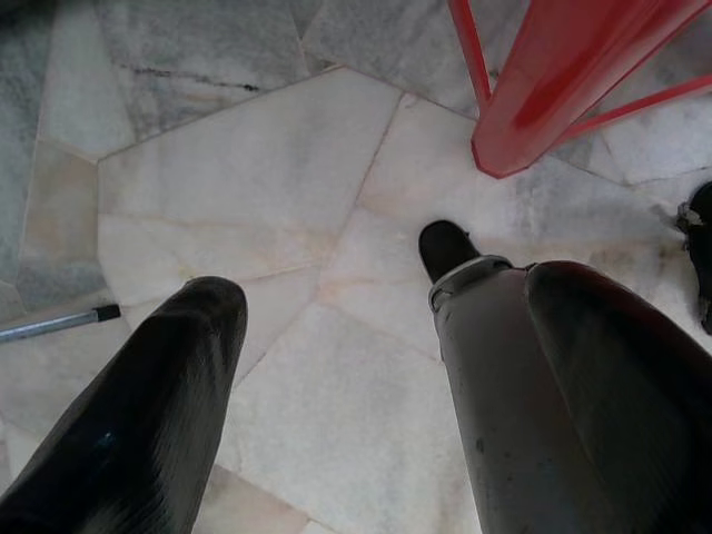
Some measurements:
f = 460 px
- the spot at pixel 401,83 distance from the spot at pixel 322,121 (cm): 11.9
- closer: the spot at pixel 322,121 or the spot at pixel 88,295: spot at pixel 322,121
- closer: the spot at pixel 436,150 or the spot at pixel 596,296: spot at pixel 596,296
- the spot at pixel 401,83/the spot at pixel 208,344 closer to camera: spot at pixel 208,344
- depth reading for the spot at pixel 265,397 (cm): 69.4
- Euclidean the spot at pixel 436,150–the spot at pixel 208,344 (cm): 57.6
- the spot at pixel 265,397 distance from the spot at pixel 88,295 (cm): 33.7
